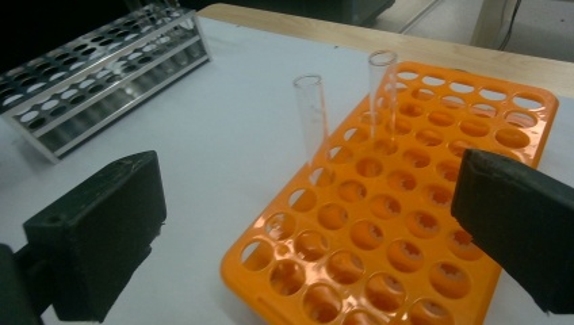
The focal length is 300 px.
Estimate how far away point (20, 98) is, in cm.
29.6
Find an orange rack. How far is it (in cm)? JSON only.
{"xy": [355, 253], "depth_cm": 15.9}
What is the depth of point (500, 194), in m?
0.069
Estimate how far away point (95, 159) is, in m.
0.327
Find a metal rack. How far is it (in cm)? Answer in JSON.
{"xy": [68, 91], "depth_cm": 33.0}
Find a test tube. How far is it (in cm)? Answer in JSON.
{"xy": [381, 57], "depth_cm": 16.3}
